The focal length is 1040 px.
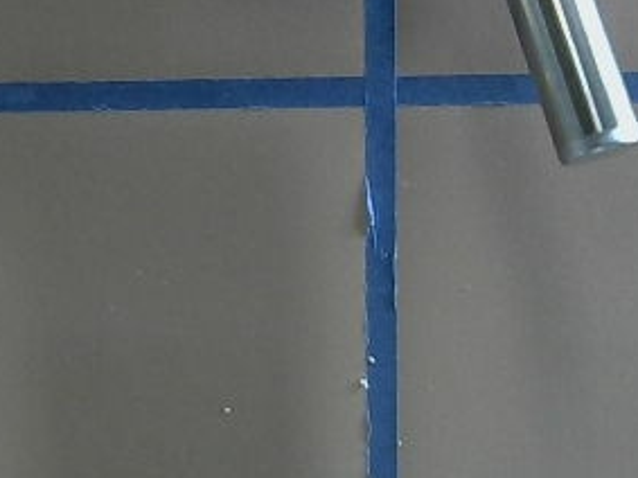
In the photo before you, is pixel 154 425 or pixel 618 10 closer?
pixel 618 10

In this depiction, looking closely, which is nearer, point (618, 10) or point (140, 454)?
point (618, 10)

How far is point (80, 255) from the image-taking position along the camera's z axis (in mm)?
353

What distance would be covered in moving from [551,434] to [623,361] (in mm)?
33

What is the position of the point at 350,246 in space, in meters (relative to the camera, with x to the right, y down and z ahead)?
(0.010, 0.002, 0.343)

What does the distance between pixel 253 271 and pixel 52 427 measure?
0.086 meters

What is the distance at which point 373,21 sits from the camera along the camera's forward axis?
13.24 inches

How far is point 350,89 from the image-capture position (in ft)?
1.112

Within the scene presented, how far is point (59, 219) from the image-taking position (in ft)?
1.156

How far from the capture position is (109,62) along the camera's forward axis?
346 mm

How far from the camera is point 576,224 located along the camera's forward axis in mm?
335

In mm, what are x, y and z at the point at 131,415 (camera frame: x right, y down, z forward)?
(-62, 59, 355)

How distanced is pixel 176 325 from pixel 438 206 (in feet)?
0.313

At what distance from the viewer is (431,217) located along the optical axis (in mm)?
340

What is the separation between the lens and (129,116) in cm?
34.7

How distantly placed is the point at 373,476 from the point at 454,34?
147 millimetres

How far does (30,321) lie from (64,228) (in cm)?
3.3

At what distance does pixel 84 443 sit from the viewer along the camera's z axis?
14.09 inches

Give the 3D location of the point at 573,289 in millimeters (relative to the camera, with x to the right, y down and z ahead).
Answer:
(82, 16, 337)
